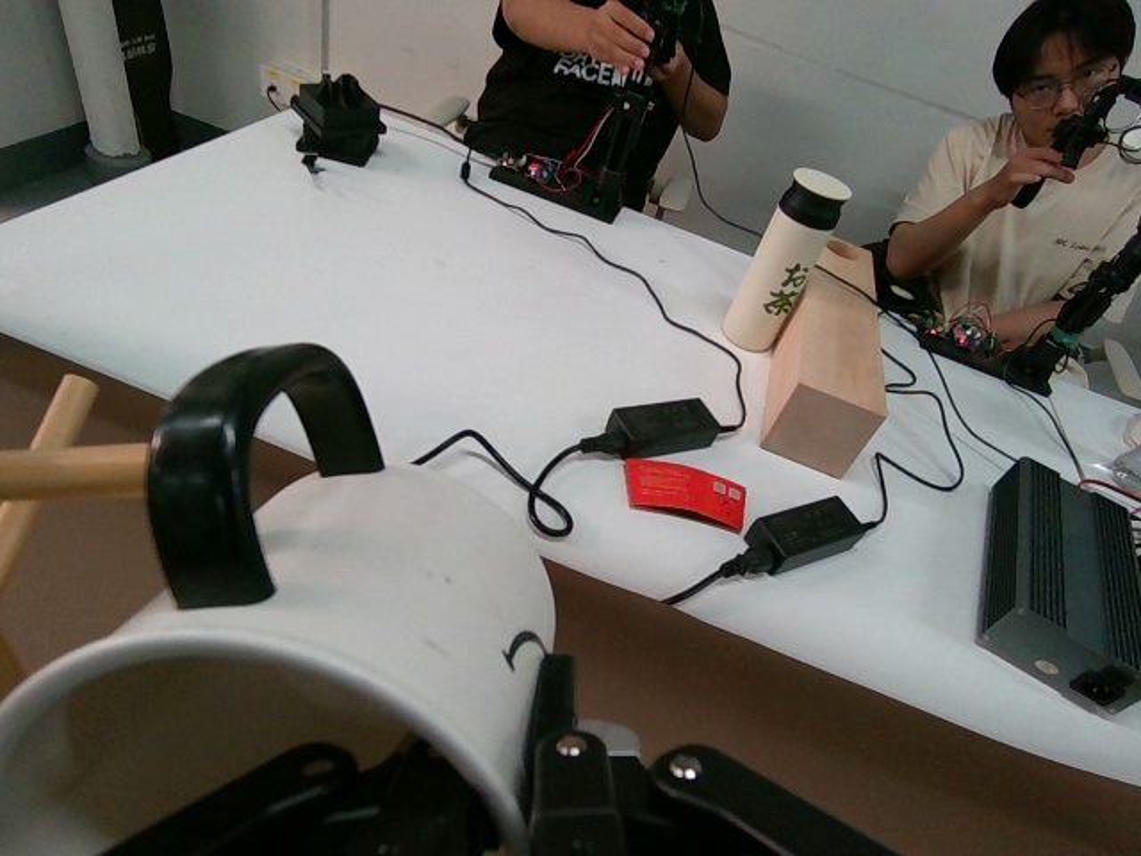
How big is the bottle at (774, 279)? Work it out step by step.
Real size ≈ 21.8 cm
Opposite edges: (741, 347), (827, 174)
Size in the image = √((827 - 741)² + (347 - 174)²) = 193 px
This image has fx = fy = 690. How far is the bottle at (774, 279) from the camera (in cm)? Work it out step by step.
Distance = focal length × real size / size in the image = 690 × 21.8 / 193 = 77.9 cm
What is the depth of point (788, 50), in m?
1.683
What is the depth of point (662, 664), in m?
0.504
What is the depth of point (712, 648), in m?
0.525
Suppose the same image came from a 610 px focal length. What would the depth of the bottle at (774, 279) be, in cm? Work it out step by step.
Distance = focal length × real size / size in the image = 610 × 21.8 / 193 = 68.9 cm
